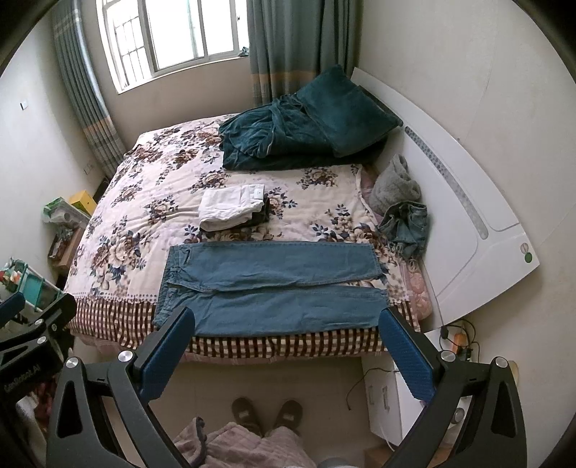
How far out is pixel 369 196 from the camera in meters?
1.07

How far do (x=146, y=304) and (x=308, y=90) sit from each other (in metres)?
1.54

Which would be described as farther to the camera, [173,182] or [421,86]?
[173,182]

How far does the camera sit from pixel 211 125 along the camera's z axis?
1526 millimetres

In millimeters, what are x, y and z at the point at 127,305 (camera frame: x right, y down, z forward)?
(-672, 261, 733)

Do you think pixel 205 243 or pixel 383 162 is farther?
pixel 383 162

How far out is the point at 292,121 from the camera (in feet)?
3.89

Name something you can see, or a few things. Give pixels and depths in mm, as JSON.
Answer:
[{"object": "headboard", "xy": [468, 202], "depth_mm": 601}]

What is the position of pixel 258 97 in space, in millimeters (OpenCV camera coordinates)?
(-248, -1323, 1667)

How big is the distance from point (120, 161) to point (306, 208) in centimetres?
230.6

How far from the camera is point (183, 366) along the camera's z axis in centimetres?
102.6

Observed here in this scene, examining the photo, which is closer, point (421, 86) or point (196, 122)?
point (421, 86)

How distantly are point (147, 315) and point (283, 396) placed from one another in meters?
0.78

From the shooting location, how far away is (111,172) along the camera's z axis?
196.0 centimetres

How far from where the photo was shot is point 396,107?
0.97 meters

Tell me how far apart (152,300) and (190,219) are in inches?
16.91

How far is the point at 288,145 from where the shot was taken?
109.7 cm

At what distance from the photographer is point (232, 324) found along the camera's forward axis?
712 millimetres
